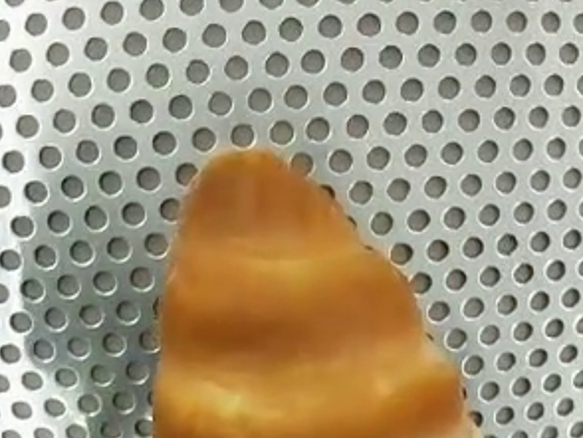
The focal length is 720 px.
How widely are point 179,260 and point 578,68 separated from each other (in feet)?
0.314

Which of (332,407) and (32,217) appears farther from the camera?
(32,217)

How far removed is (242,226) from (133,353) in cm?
4.8

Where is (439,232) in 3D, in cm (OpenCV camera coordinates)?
(3.2, 0.3, 15.3)

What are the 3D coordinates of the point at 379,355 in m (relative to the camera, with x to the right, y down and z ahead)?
(0.015, 0.023, 0.121)

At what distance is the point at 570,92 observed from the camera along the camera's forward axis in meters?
0.151

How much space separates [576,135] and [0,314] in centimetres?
13.3

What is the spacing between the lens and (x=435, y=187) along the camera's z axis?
0.154m

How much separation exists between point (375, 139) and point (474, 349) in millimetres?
53

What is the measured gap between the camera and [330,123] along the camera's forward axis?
14.8cm

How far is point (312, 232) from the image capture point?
12.4cm

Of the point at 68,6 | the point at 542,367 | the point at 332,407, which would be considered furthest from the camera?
the point at 542,367

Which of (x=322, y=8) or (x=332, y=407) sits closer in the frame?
(x=332, y=407)

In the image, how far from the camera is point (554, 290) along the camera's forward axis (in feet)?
0.517

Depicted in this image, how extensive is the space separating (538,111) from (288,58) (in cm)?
5.6

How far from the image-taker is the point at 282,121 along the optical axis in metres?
0.149

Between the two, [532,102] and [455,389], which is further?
[532,102]

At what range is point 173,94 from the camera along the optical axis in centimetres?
14.5

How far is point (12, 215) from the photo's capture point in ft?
0.477

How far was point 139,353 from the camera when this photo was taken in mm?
153

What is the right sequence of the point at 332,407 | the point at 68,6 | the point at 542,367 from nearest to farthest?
1. the point at 332,407
2. the point at 68,6
3. the point at 542,367

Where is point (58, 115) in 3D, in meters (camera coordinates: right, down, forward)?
(-0.048, -0.022, 0.144)

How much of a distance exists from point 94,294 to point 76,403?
2.6 cm
